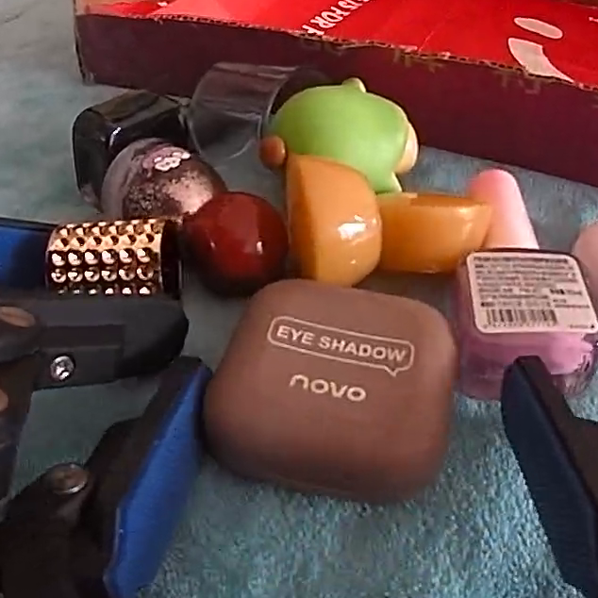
How far should the jaws open to grab the brown eye shadow case at <331, 391>?
[A] 23 mm
[B] 5 mm
[C] 11 mm
[D] 46 mm
D
Give me the depth of the brown eye shadow case at <331, 391>.
[A] 203 mm
[B] 105 mm
B
